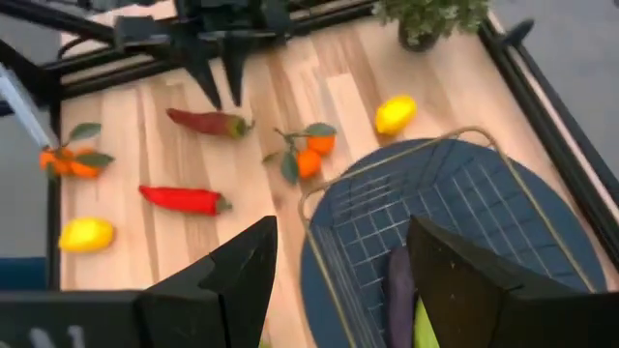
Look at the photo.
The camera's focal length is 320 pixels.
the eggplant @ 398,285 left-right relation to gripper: right
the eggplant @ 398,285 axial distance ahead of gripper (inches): 8.2
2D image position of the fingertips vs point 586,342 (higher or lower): higher
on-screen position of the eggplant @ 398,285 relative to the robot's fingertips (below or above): below
